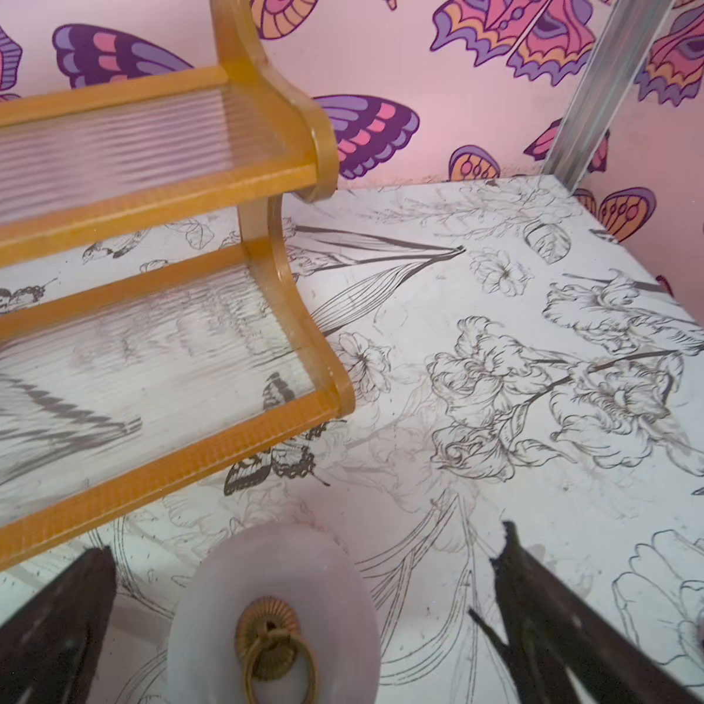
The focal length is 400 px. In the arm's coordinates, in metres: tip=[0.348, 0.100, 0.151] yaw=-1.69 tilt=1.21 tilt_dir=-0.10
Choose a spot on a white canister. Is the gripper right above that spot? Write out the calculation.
White canister: at (270, 615)
Going straight down, the gripper lands at: (307, 618)
Error right in the picture ≈ -0.012 m
Error up in the picture ≈ 0.001 m
Picture right, in the arm's axes = (cos(yaw), sin(yaw)) = (cos(-1.69), sin(-1.69)) = (-0.119, -0.993)
Picture up, in the arm's axes = (-sin(yaw), cos(yaw)) = (0.993, -0.119)
Move = error right × picture right + error up × picture up = -0.012 × (-0.119, -0.993) + 0.001 × (0.993, -0.119) = (0.002, 0.012) m
Goal = tip + move = (0.348, 0.100) + (0.002, 0.012) = (0.350, 0.112) m
Length of the move = √(0.002² + 0.012²) = 0.012 m
Lined up (within 0.02 m)? 0.012 < 0.02, so yes
